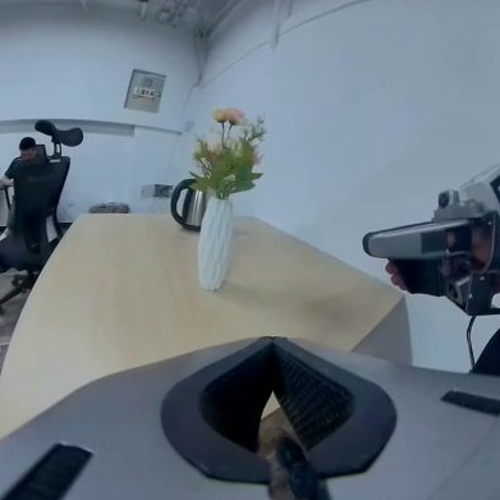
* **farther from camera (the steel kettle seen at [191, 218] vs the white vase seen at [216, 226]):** steel kettle
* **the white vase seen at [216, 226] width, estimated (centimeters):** 6.6
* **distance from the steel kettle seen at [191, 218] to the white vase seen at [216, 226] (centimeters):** 46.2
